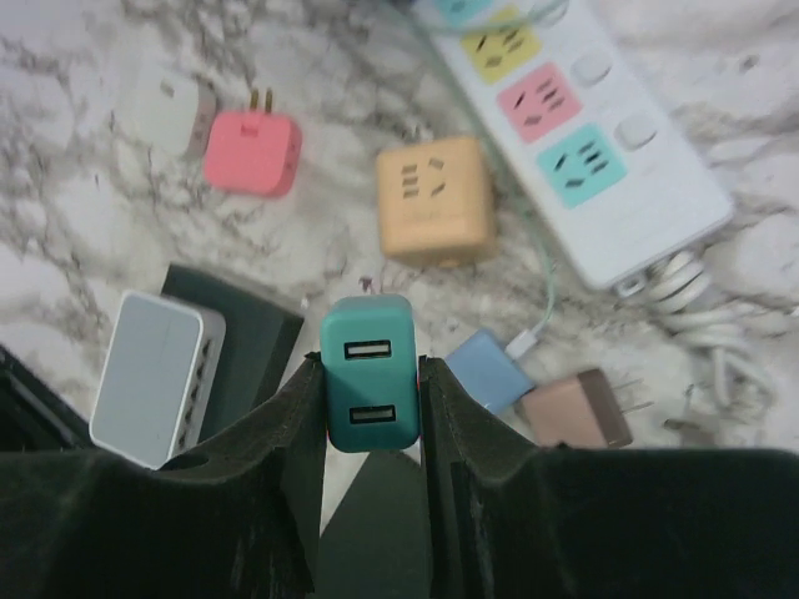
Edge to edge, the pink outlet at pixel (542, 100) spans 3 centimetres.
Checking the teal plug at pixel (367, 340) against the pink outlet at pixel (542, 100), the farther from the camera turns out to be the pink outlet.
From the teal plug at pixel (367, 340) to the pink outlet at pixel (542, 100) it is 19 centimetres.
